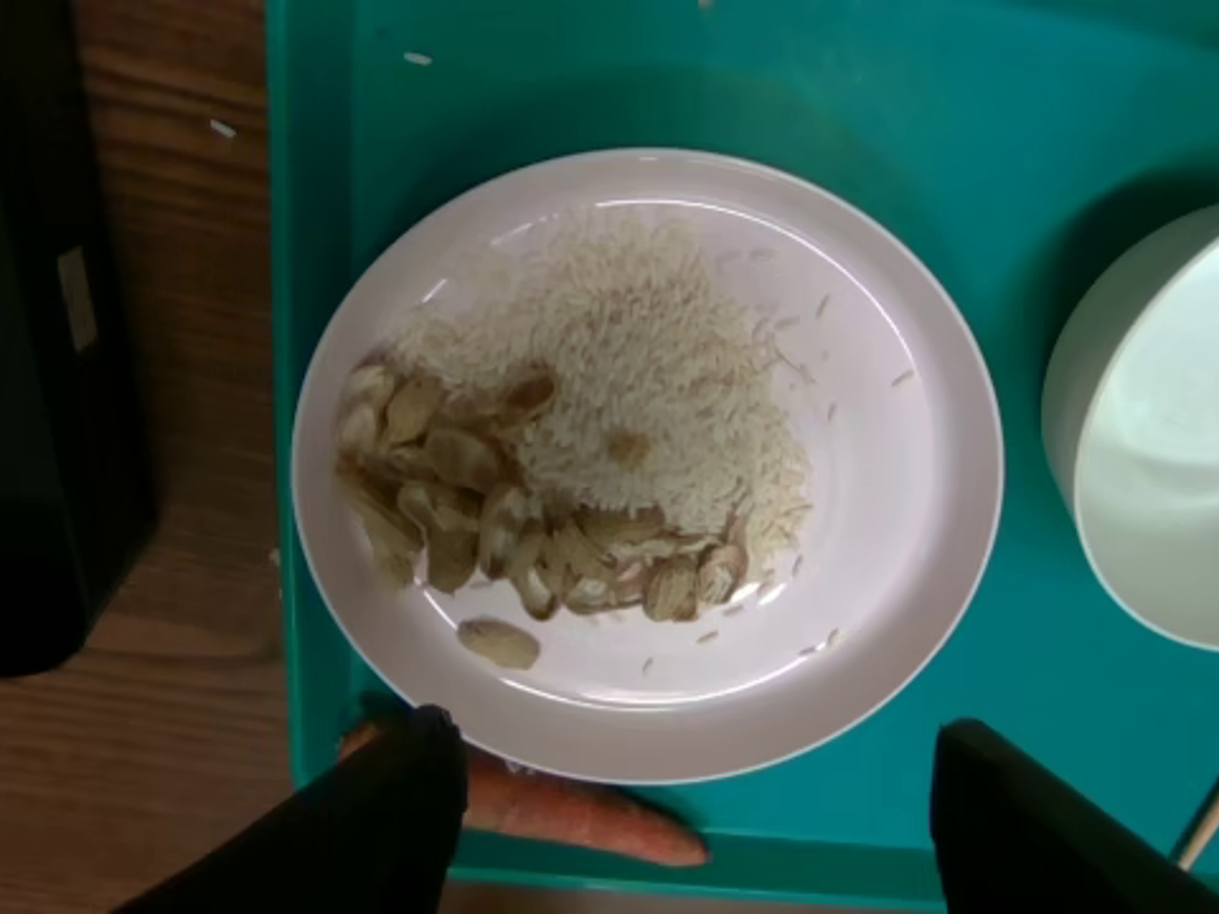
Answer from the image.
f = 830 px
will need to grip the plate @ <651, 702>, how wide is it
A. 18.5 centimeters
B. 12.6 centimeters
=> A.
